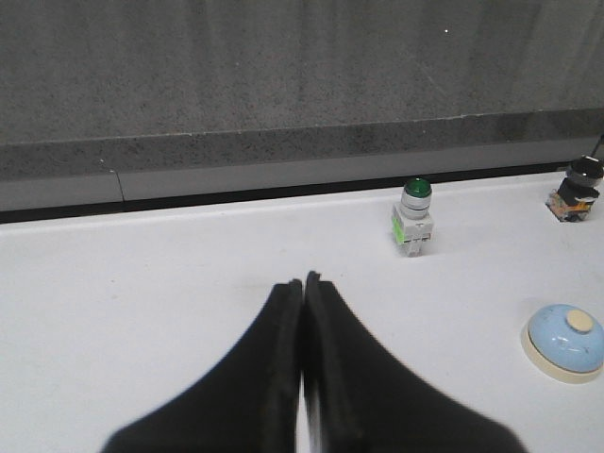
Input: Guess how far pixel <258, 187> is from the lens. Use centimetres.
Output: Approximately 53.7 centimetres.
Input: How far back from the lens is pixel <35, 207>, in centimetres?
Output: The camera is 49.3 centimetres from pixel <35, 207>.
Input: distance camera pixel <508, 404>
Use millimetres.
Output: Pixel <508, 404> sits about 360 millimetres away.
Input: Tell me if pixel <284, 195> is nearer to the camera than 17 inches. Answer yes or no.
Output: No
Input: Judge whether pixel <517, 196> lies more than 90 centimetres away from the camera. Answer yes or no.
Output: No
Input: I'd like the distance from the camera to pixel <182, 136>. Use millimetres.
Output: Depth: 458 millimetres.
